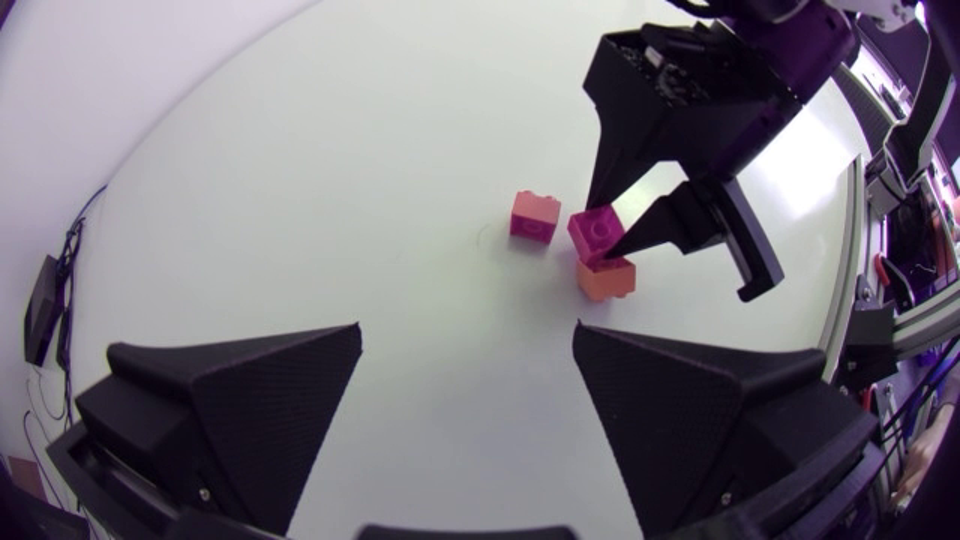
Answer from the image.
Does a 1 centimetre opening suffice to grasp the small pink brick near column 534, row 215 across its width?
no
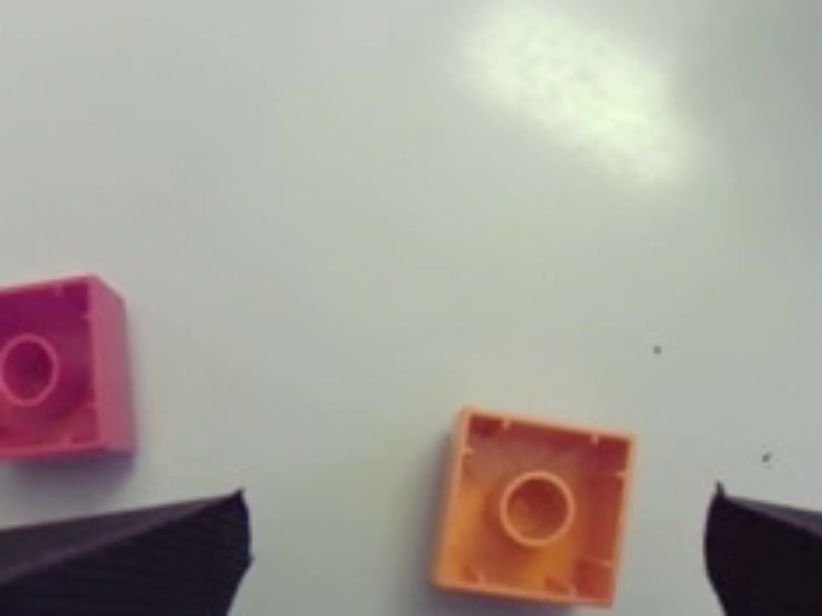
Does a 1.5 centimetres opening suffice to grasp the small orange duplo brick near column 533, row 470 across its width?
no
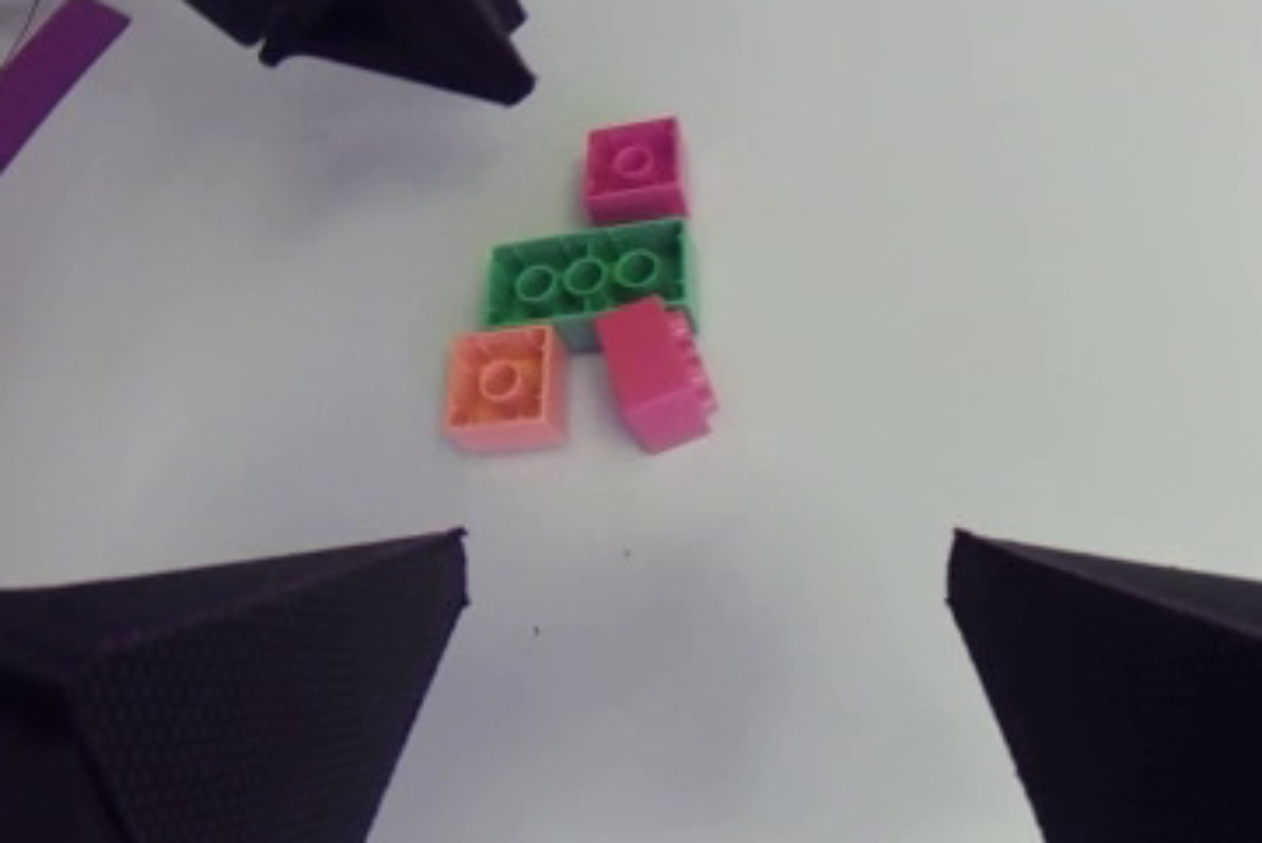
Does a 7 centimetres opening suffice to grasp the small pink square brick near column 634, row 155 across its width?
yes
